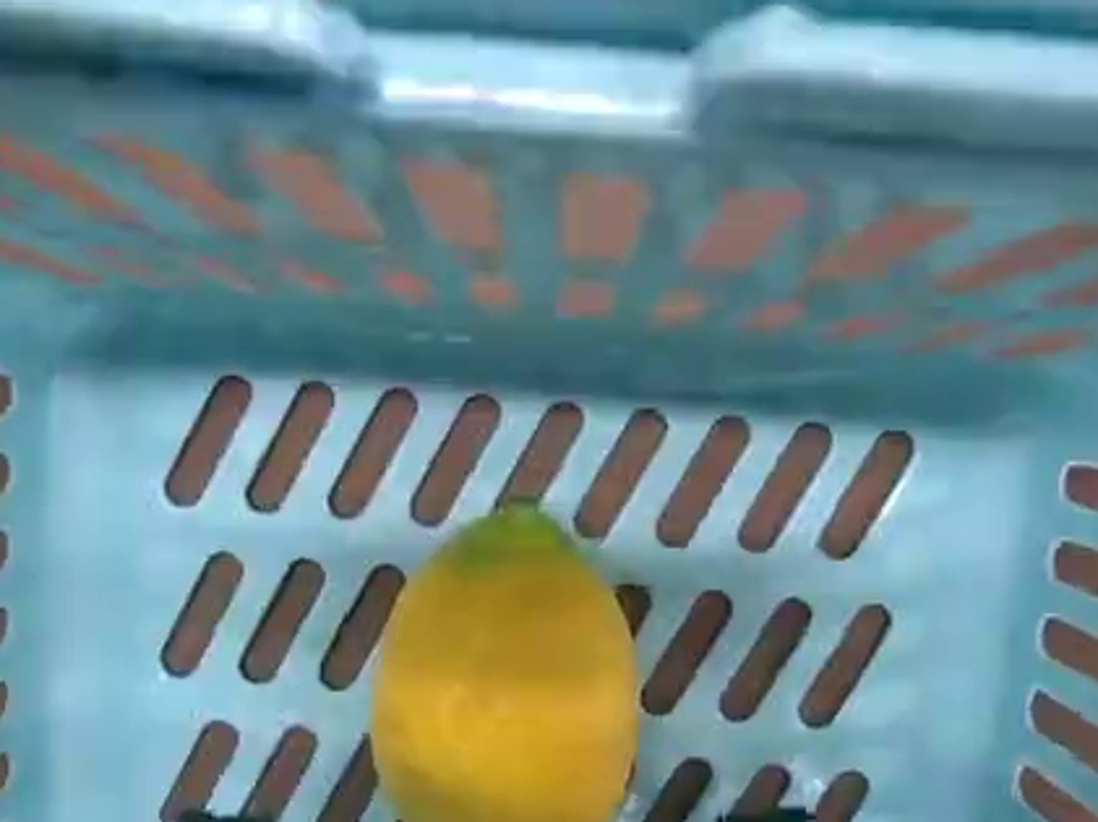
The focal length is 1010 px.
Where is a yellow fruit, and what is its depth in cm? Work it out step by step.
Position in the image: (504, 711)
Edges: (371, 687), (637, 687)
Span in the image = 637 − 371 = 266 px
Real span ≈ 6.2 cm
Distance from the camera = focal length × real span / span in the image = 1010 × 6.2 / 266 = 23.5 cm
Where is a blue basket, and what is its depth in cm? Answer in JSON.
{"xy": [35, 327], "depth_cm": 24.6}
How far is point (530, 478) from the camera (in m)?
0.268
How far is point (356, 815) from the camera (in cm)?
28.1
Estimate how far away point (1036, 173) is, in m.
0.101
